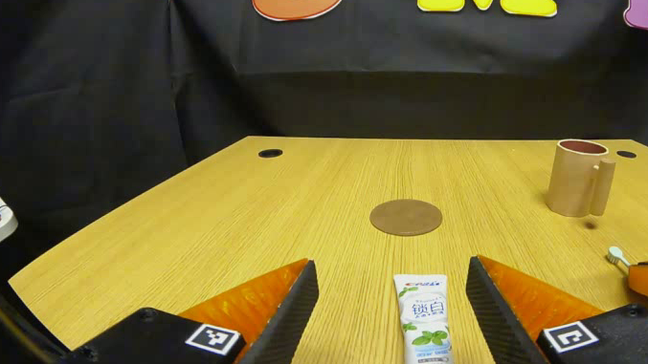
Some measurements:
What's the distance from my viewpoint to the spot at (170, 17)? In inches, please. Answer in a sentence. Measured from the camera, the spot at (170, 17) is 24.9 inches away.
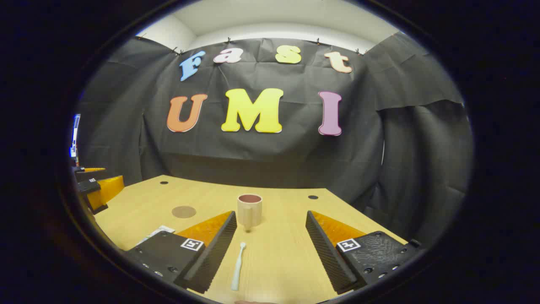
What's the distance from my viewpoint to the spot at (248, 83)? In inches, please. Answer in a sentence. Measured from the camera, the spot at (248, 83) is 28.3 inches away.
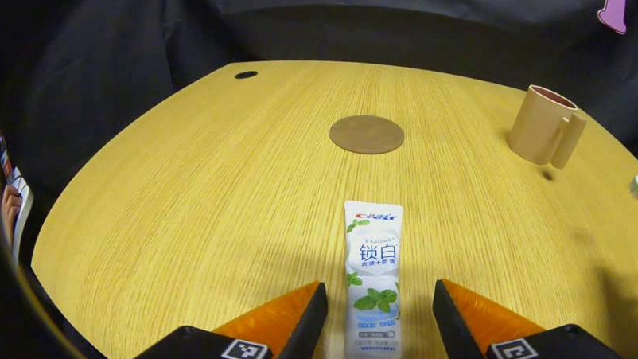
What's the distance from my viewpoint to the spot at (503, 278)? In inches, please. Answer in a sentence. Measured from the camera, the spot at (503, 278) is 5.4 inches away.
